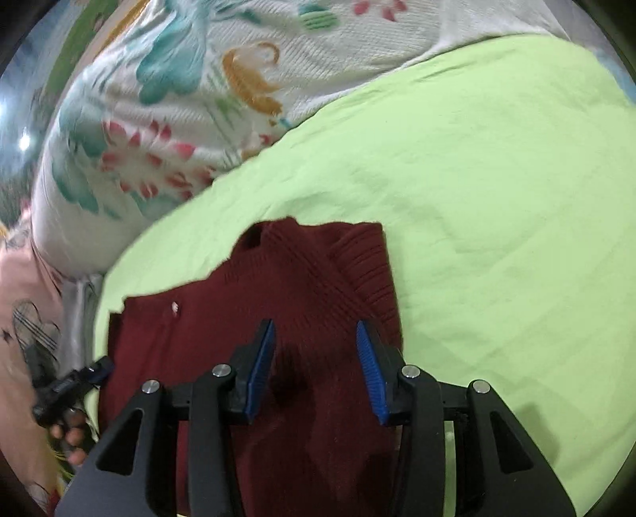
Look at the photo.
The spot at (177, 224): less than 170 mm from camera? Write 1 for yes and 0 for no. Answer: 0
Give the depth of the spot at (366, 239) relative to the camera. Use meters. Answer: 0.155 m
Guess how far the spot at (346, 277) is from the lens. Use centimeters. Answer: 14.9 cm
